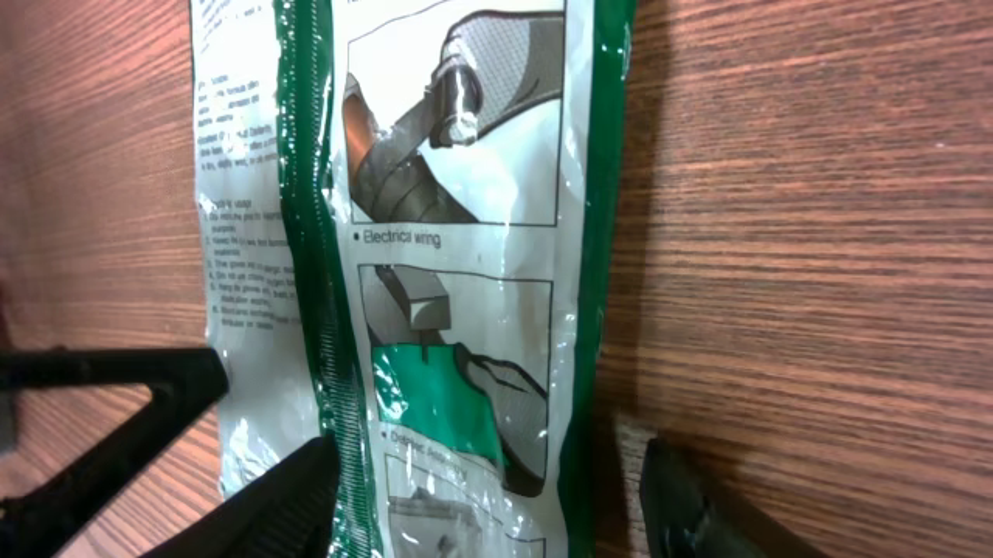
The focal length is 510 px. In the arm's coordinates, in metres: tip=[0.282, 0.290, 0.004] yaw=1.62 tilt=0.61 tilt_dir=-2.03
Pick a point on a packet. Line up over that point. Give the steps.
Packet: pixel (408, 123)
Going straight down, the gripper lands at: (490, 462)
Gap right in the picture ≈ -0.013 m
Gap up in the picture ≈ 0.062 m
Picture right, in the arm's axes = (cos(yaw), sin(yaw)) = (cos(1.62), sin(1.62)) = (-0.049, 0.999)
Picture up, in the arm's axes = (-sin(yaw), cos(yaw)) = (-0.999, -0.049)
Move = gap right × picture right + gap up × picture up = -0.013 × (-0.049, 0.999) + 0.062 × (-0.999, -0.049) = (-0.061, -0.016) m
New position = tip + move = (0.282, 0.290) + (-0.061, -0.016) = (0.221, 0.274) m
Distance to move = √((-0.061)² + (-0.016)²) = 0.063 m
Lined up before the move (within 0.02 m)? 0.063 ≥ 0.02, so no
